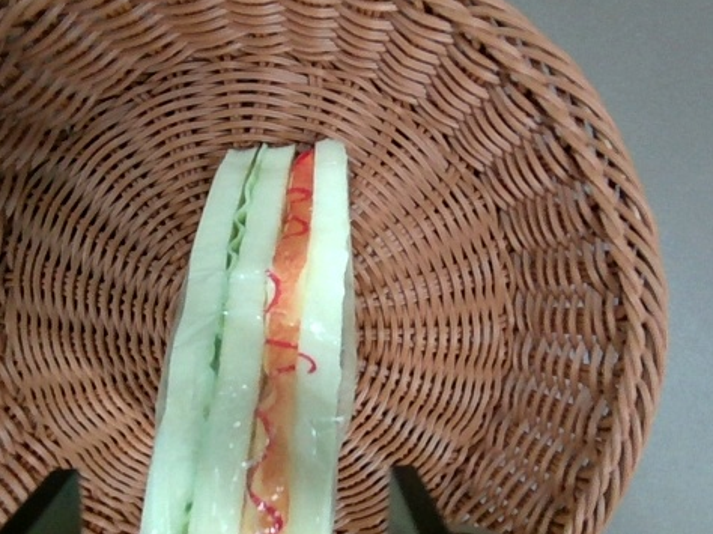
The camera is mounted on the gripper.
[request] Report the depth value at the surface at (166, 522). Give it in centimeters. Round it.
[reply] 14 cm
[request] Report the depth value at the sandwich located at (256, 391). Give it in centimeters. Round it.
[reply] 15 cm
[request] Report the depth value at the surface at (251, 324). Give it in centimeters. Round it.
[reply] 16 cm
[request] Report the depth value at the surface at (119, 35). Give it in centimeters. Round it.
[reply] 20 cm
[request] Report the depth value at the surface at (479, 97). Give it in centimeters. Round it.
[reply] 21 cm
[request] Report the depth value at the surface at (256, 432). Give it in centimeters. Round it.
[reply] 15 cm
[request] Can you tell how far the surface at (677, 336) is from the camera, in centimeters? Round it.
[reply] 27 cm
